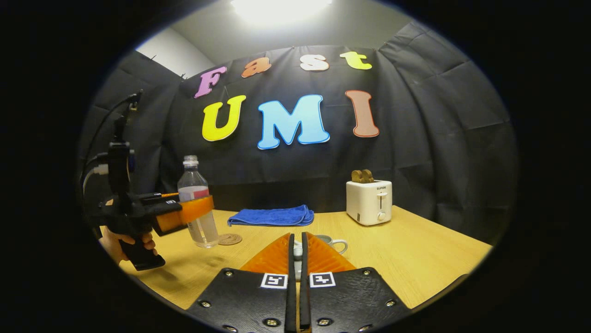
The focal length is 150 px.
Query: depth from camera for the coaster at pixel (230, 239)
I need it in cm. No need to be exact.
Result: About 39 centimeters
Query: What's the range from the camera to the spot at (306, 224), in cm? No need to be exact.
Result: About 54 centimeters
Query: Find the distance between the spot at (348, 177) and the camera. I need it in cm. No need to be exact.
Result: About 68 centimeters
